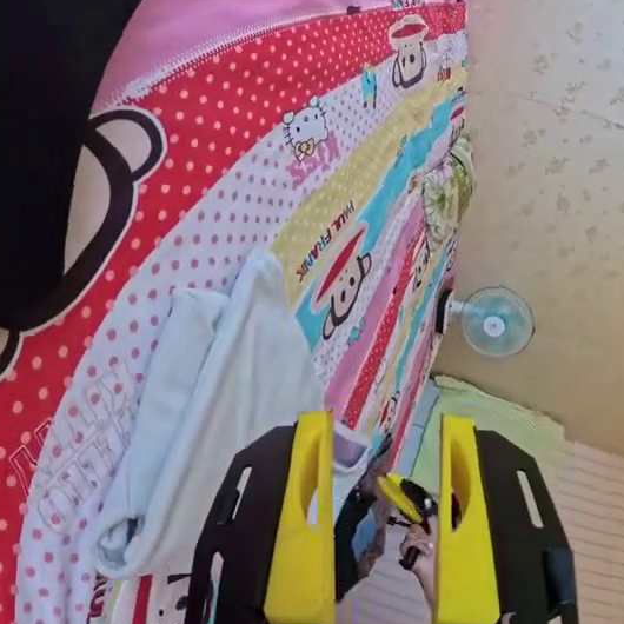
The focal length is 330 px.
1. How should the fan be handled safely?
Keep fingers clear of the blades
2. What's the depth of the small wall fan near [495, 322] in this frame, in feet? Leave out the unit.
4.5
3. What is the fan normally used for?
Moving air to cool people
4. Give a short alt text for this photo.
Pale cloth on a colourful cartoon-print sheet
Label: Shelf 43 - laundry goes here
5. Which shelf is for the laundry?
Shelf 43
